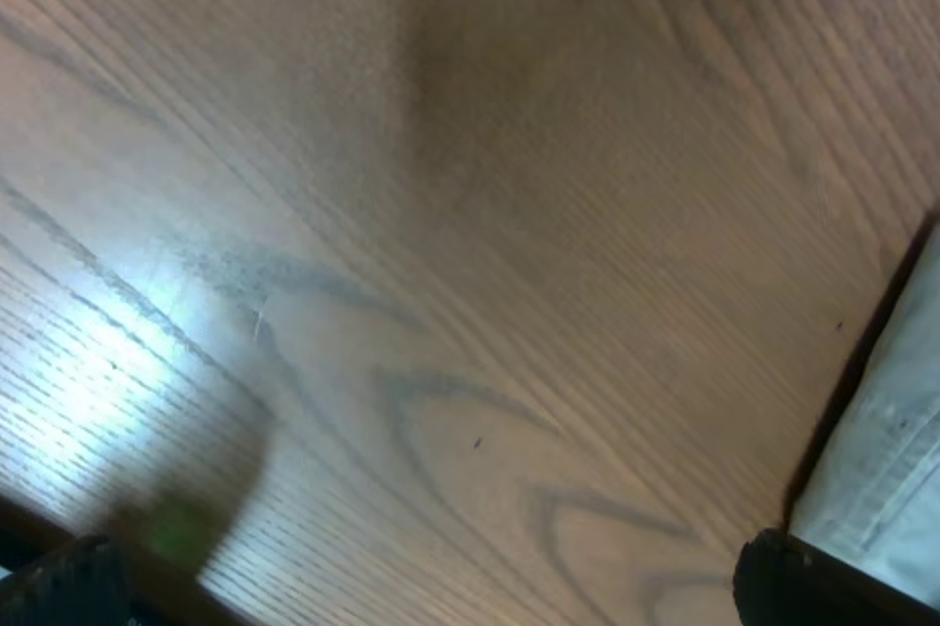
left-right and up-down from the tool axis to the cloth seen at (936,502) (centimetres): right: 26.9, down: 15.9
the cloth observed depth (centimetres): 34.4
